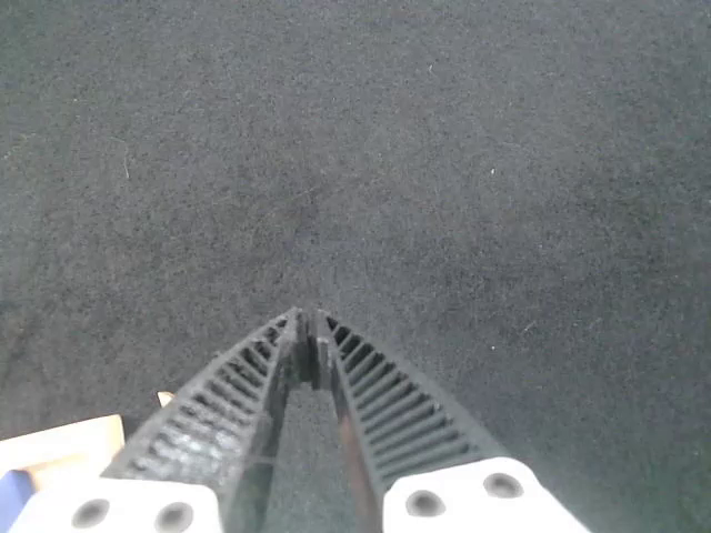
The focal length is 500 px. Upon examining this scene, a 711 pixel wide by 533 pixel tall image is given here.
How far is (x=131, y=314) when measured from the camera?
0.19 m

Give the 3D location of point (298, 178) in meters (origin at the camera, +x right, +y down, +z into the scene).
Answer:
(-0.019, -0.030, 0.186)

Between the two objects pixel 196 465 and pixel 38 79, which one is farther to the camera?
pixel 38 79

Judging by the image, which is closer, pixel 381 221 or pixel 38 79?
pixel 381 221

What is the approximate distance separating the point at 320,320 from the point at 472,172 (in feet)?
0.27

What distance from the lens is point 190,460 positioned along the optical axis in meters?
0.08

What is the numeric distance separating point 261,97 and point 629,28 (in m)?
0.13

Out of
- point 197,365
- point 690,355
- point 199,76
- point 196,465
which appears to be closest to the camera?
point 196,465

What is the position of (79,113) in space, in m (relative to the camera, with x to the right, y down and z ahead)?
(-0.111, -0.060, 0.209)

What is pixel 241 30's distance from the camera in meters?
0.20

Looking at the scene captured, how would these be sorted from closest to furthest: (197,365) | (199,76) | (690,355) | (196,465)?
1. (196,465)
2. (690,355)
3. (197,365)
4. (199,76)

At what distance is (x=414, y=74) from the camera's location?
18.6 cm

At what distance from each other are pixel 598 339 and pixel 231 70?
6.48 inches

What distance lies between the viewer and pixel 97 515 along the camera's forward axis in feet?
0.23

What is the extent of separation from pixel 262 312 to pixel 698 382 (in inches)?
5.44

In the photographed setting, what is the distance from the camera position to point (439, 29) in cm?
18.8

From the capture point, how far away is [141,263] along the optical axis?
190mm

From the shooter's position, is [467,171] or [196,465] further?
[467,171]

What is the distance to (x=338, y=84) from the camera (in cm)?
19.1

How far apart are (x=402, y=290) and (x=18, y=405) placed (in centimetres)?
14.8

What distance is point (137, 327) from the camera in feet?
0.61

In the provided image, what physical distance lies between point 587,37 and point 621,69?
1.7 cm

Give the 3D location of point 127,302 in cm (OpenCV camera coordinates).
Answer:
(-8.2, 1.6, 18.8)
